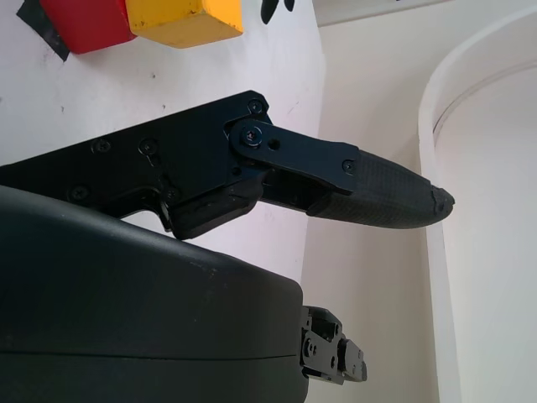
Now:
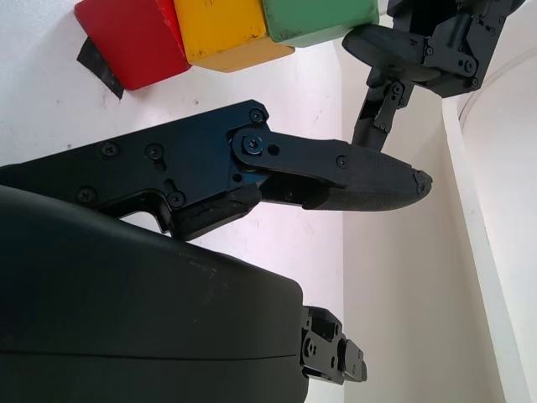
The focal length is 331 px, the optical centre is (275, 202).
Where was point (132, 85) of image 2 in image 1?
[79, 48]
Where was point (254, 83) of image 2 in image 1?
[224, 67]
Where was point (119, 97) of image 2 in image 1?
[63, 59]
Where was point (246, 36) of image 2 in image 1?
[185, 11]
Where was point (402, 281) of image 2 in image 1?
[361, 278]
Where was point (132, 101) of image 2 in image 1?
[79, 65]
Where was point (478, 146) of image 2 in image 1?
[449, 156]
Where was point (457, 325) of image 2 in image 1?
[407, 324]
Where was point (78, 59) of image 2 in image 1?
[18, 14]
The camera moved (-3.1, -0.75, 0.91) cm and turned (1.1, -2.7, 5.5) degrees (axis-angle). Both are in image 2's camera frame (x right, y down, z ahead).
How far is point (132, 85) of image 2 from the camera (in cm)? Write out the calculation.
Match in image 1: (79, 48)
Lens distortion: small
With the camera's turn undone = (79, 48) rotated by (-1.1, 2.7, -5.5) degrees = (88, 78)
Shift in x = 88 - 132 = -44 px
Pixels from centre = 88 - 275 = -187 px
Depth = (focal length · move right - pixels from centre · move ahead) / shift = (331 · (-3.1) - (-187) · 0.91) / (-44) = (-1026.1 - (-170.17)) / (-44) = -855.93 / (-44) = 19.5 cm
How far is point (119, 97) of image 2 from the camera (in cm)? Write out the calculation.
Match in image 1: (63, 59)
Lens distortion: small
With the camera's turn undone = (63, 59) rotated by (-1.1, 2.7, -5.5) degrees = (74, 90)
Shift in x = 74 - 119 = -45 px
Pixels from centre = 74 - 275 = -201 px
Depth = (focal length · move right - pixels from centre · move ahead) / shift = (331 · (-3.1) - (-201) · 0.91) / (-45) = (-1026.1 - (-182.91)) / (-45) = -843.19 / (-45) = 18.7 cm
